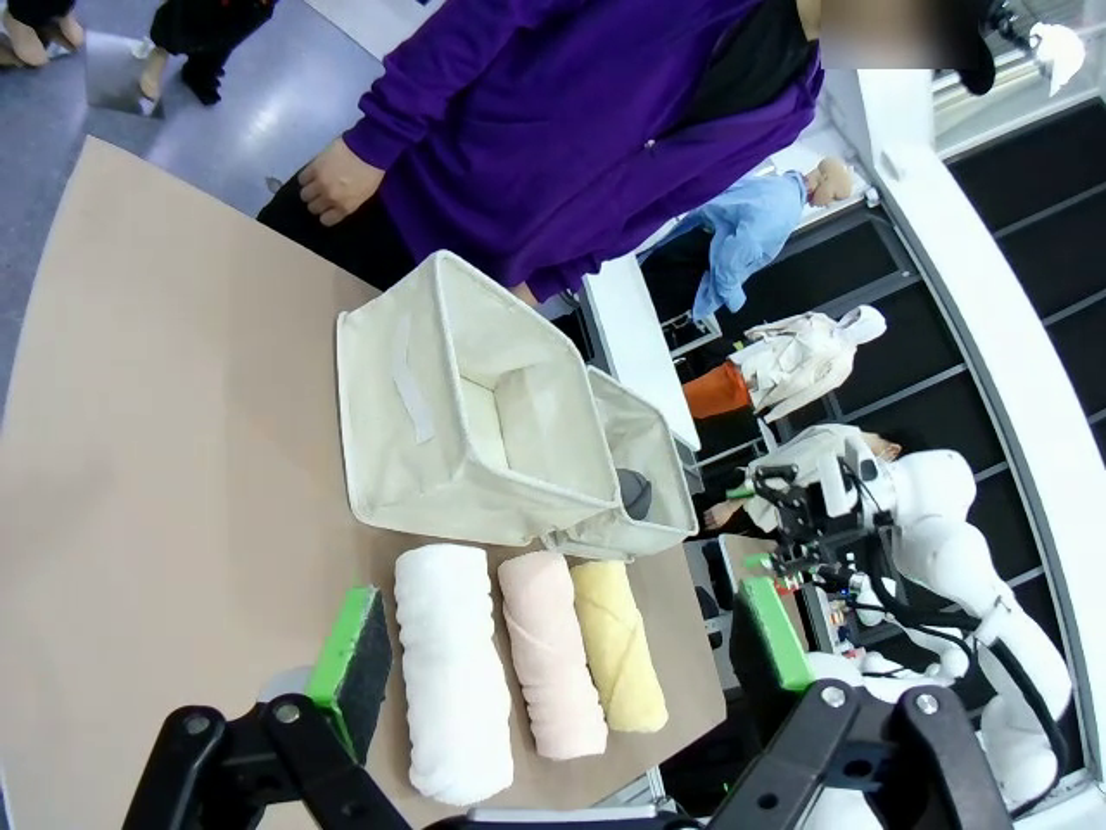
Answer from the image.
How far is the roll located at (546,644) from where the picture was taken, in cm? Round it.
roughly 59 cm
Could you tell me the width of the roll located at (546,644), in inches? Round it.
roughly 3 in
